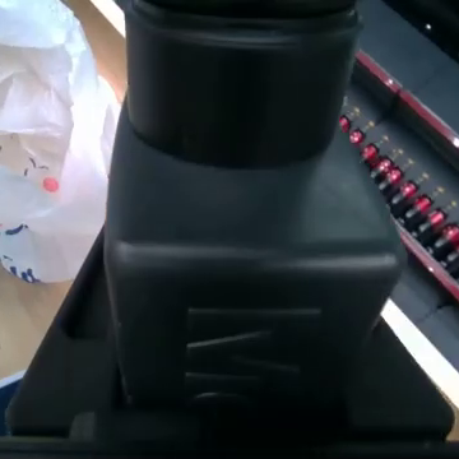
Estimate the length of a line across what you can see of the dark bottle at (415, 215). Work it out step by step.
Real span ≈ 17.5 cm
Endpoints: (406, 226), (430, 198)
Apparent span = √((430 − 406)² + (226 − 198)²) = 37 px
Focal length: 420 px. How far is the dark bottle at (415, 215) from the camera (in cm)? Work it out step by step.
Distance from the camera = focal length × real span ÷ apparent span = 420 × 17.5 ÷ 37 = 198.6 cm
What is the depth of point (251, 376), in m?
0.06
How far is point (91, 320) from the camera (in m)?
0.08
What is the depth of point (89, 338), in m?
0.08
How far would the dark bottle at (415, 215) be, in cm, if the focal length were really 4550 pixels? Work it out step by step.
Distance from the camera = focal length × real span ÷ apparent span = 4550 × 17.5 ÷ 37 = 2152.0 cm
